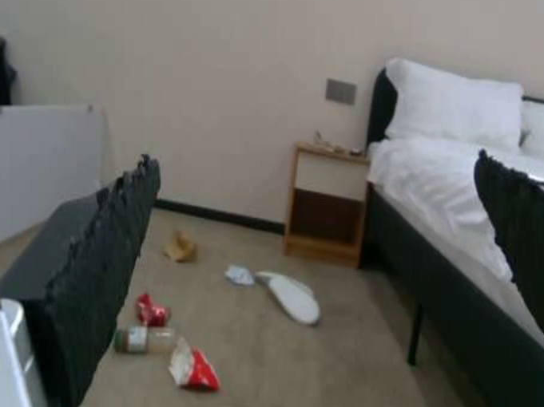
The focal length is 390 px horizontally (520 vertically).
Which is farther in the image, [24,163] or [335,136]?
[335,136]

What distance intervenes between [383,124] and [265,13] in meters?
0.809

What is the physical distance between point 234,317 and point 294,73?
1.193 metres

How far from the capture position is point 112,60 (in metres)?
2.187

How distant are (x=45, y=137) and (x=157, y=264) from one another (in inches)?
25.22

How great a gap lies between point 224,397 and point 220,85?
146.8 cm

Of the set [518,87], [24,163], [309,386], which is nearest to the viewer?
[309,386]

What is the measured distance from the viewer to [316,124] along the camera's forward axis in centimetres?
223.6

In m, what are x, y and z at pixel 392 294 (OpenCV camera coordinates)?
(0.569, 0.319, 1.811)

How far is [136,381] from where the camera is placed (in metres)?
1.038

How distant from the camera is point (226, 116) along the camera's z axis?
7.311 feet

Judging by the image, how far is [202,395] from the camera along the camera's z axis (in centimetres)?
103.4

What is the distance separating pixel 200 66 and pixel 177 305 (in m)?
1.161

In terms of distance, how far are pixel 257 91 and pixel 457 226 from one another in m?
1.431

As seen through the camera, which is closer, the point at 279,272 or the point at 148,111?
the point at 279,272

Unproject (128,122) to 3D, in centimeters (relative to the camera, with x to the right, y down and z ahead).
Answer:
(-82.2, -35.4, 224.1)

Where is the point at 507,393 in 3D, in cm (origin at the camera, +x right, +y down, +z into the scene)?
(49.2, 29.7, 79.9)

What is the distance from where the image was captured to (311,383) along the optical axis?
3.806 feet

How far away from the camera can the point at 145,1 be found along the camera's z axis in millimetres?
2131

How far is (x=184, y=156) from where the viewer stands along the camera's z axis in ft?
7.436

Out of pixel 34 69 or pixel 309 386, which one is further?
pixel 34 69

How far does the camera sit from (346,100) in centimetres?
221.4

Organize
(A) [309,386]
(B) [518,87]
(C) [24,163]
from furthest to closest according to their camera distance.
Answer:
(B) [518,87]
(C) [24,163]
(A) [309,386]
